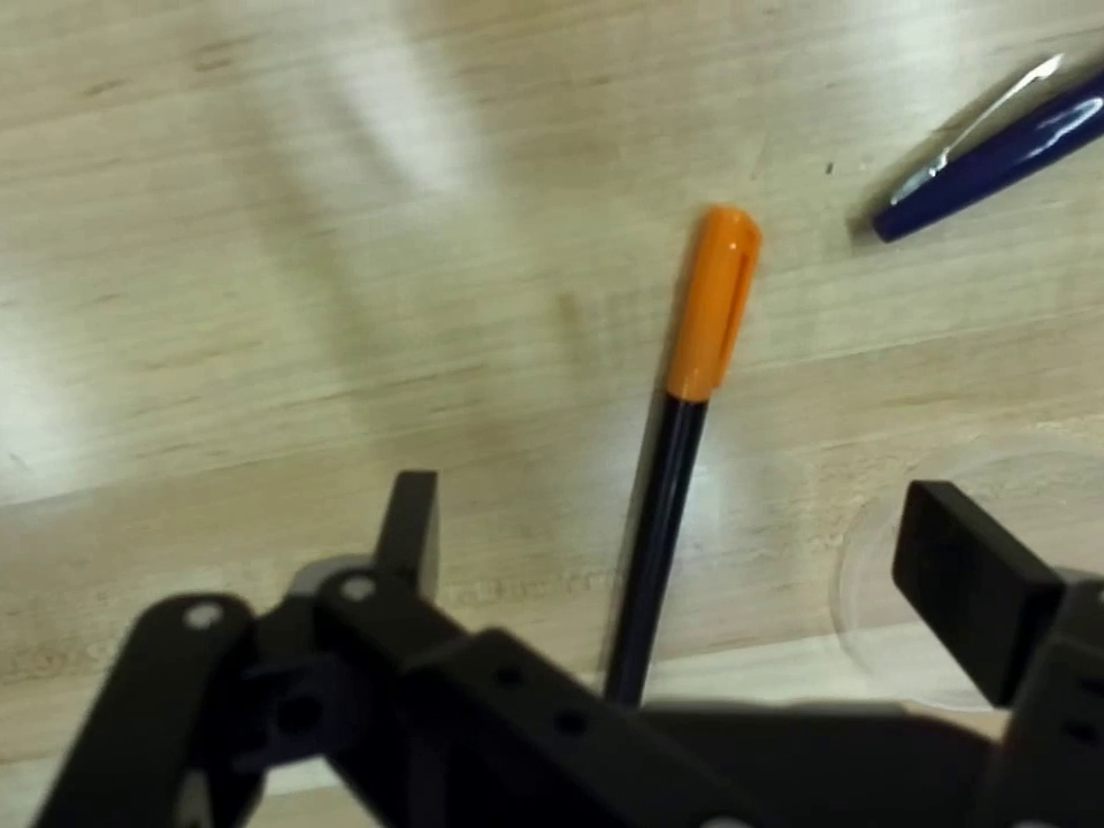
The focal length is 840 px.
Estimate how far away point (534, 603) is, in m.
0.218
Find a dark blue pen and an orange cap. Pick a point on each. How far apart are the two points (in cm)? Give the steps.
Dark blue pen: at (1033, 138), depth ≈ 16.2 cm
Orange cap: at (718, 306), depth ≈ 17.8 cm
Difference in the image plane ≈ 6.4 cm
Depth difference = 17.8 - 16.2 = 1.6 cm
Total distance = √(difference in the image plane² + depth difference²) = √(6.4² + 1.6²) = 6.6 cm
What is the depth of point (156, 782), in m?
0.080
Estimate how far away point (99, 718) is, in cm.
8.8
